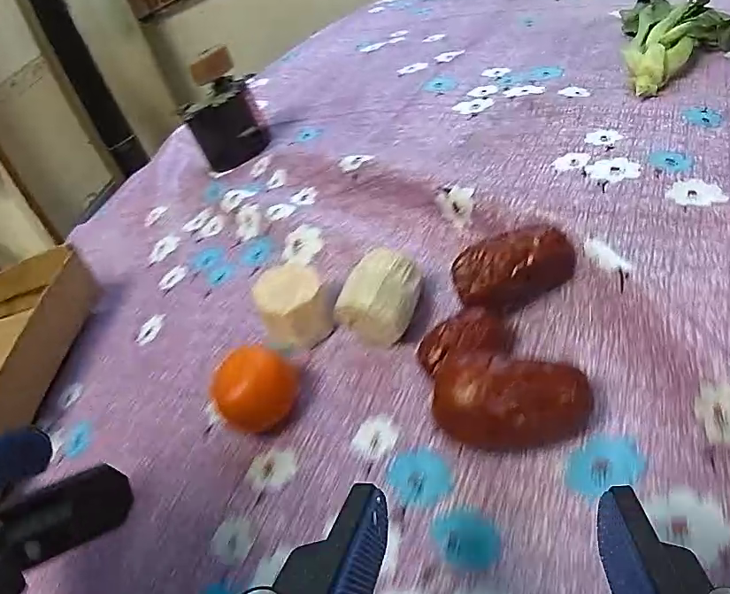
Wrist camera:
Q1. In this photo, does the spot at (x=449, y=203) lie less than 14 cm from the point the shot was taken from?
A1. No.

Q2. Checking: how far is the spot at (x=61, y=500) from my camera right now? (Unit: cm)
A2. That's 12.2 cm.

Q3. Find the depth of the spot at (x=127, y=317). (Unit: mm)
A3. Estimated at 315 mm.

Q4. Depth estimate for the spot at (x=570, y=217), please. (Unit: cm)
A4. It's roughly 22.3 cm from the lens.

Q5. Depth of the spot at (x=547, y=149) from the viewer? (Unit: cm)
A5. 27.1 cm, roughly.

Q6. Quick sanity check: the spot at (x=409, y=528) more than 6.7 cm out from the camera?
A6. Yes.

